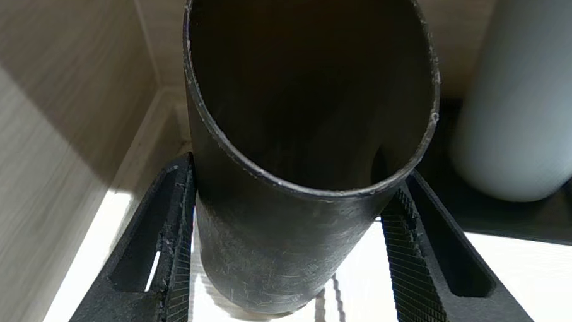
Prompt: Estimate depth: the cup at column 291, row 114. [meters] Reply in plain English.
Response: It's about 0.126 metres away.

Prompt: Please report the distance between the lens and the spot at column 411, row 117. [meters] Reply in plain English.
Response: Maybe 0.092 metres.

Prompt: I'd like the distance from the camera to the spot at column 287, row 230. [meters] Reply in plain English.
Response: I'd say 0.081 metres.

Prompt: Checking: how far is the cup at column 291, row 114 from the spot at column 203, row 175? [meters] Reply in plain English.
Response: 0.047 metres

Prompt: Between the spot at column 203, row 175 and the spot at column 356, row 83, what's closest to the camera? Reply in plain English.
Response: I'd say the spot at column 203, row 175.

